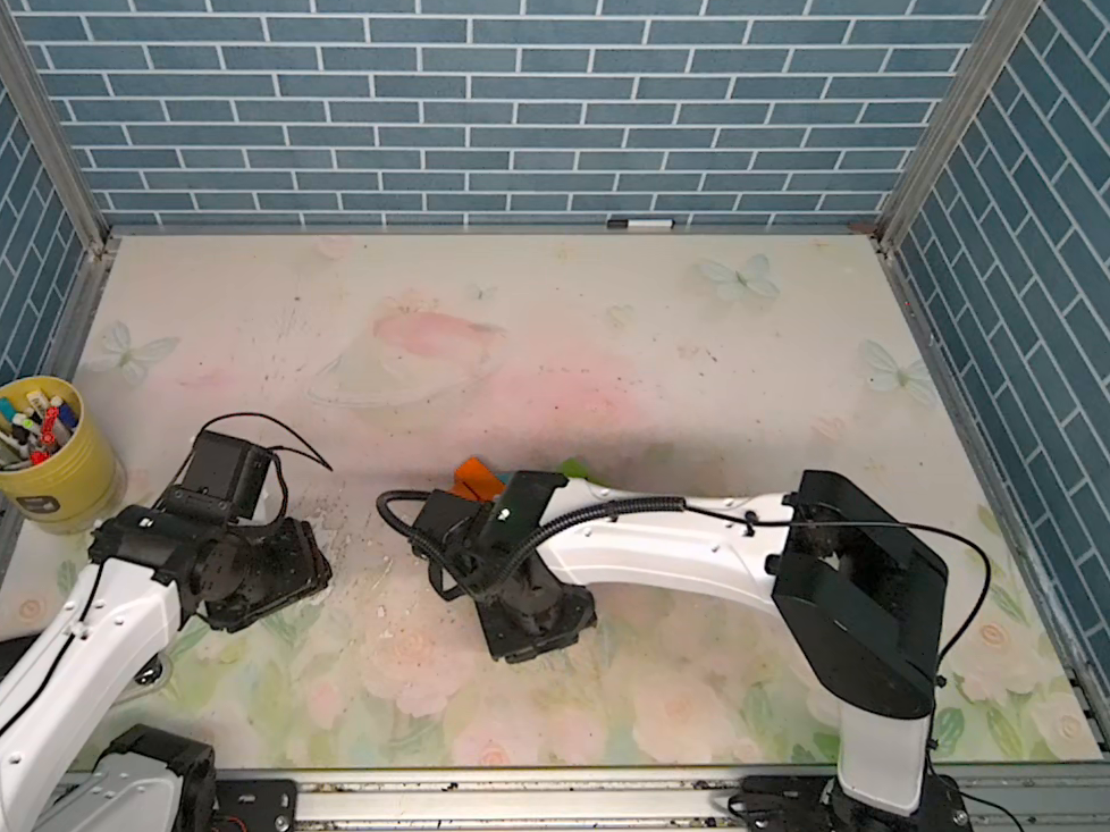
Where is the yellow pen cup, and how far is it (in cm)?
(35, 440), 90.0 cm
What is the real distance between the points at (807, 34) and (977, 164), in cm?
29.3
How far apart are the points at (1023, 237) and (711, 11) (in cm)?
45.8
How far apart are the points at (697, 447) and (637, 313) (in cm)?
21.7
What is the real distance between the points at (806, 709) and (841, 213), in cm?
72.9
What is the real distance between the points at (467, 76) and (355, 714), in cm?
74.8
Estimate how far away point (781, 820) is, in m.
0.752
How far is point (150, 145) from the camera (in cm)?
115.3
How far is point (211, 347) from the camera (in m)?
1.103
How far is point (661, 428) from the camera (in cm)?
102.1
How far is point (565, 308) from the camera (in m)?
1.152
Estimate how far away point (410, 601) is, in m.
0.889
